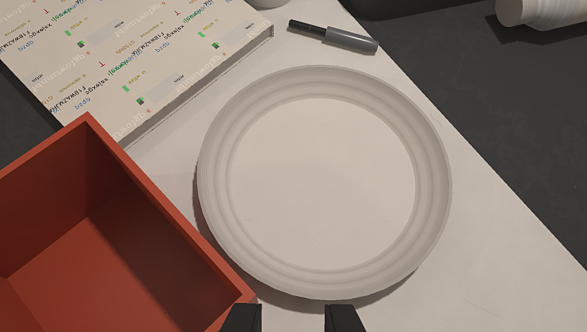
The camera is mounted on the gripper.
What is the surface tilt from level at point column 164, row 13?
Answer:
~0 deg
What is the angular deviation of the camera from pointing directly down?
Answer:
~25 deg
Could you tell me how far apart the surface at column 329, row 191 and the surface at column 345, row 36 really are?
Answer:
~12.6 centimeters
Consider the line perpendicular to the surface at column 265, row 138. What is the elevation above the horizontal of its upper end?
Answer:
~90 deg
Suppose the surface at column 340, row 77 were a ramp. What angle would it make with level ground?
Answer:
~40 deg
